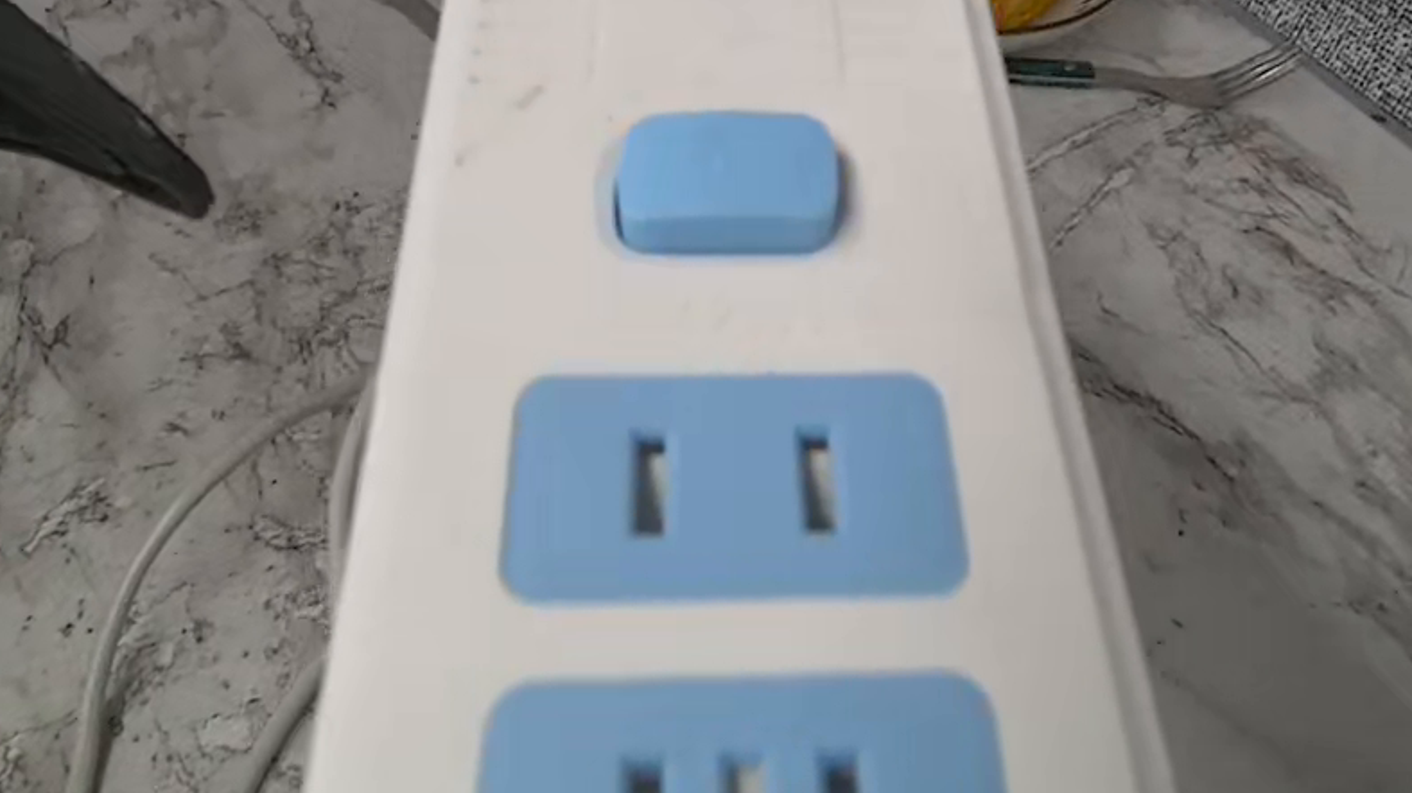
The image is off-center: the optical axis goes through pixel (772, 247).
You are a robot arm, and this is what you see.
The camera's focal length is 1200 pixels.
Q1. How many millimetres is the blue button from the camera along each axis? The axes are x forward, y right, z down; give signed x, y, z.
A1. 112, -2, -3

